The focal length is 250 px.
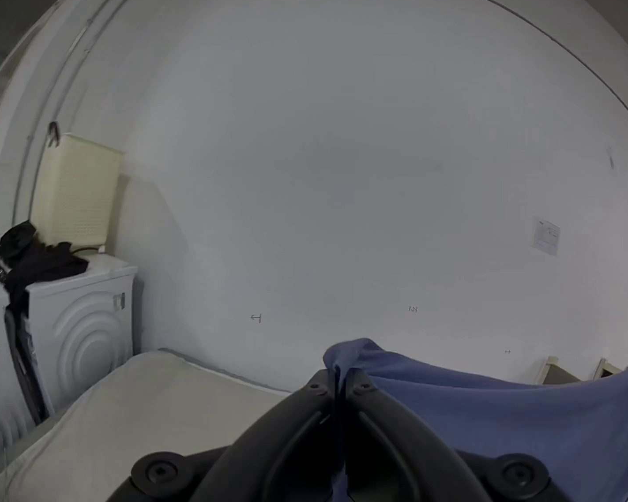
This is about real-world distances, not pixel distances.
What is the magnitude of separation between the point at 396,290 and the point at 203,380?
2.885ft

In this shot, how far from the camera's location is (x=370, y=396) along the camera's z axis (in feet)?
0.261

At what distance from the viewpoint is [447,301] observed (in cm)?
97.7

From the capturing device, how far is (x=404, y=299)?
39.12 inches

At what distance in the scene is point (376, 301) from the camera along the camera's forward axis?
3.297ft

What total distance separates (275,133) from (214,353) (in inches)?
41.05

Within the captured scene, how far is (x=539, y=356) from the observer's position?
928 millimetres

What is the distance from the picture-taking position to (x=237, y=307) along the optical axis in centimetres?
106.3

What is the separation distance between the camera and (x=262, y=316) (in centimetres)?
105.2

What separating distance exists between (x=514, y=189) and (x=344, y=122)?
878 mm

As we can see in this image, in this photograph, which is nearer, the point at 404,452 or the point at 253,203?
the point at 404,452

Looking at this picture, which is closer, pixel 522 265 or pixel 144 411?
pixel 144 411

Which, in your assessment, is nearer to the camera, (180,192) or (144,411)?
(144,411)

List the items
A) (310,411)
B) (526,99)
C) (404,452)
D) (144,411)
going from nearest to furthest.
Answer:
(404,452)
(310,411)
(144,411)
(526,99)

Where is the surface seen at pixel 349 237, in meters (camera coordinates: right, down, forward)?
(0.144, -0.053, 1.008)

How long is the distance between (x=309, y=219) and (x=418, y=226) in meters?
0.455

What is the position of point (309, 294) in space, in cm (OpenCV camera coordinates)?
(-2.0, 18.2, 103.0)

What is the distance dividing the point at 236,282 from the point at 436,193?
3.095 feet

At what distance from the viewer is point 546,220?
36.02 inches

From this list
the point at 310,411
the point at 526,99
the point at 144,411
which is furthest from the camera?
the point at 526,99

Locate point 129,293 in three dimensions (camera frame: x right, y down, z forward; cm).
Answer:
(-85.3, 18.1, 95.2)

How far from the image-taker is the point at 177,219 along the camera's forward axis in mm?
1082

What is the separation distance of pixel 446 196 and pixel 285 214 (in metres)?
0.695
